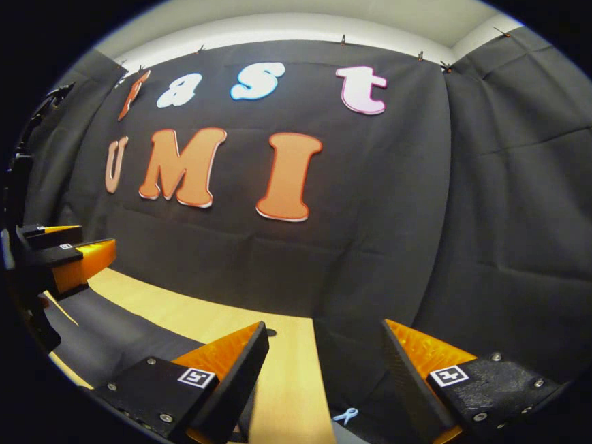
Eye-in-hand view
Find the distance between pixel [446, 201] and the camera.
59.7cm
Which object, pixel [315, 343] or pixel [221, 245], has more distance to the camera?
Pixel [221, 245]
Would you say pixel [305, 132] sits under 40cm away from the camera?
No
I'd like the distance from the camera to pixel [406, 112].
62.5cm
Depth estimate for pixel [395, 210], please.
65.5cm
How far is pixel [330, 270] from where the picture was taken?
71.3cm
